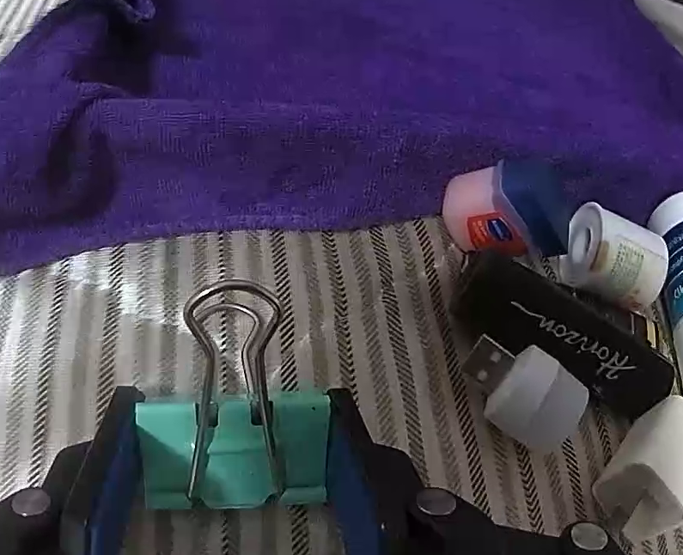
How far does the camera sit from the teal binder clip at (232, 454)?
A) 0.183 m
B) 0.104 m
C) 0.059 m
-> B
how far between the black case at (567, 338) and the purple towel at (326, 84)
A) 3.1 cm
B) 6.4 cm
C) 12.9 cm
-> C
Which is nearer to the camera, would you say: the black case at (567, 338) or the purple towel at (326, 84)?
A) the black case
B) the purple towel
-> A
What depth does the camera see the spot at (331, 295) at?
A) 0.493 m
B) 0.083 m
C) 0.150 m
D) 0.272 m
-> C
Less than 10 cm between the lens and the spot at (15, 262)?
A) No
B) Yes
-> A
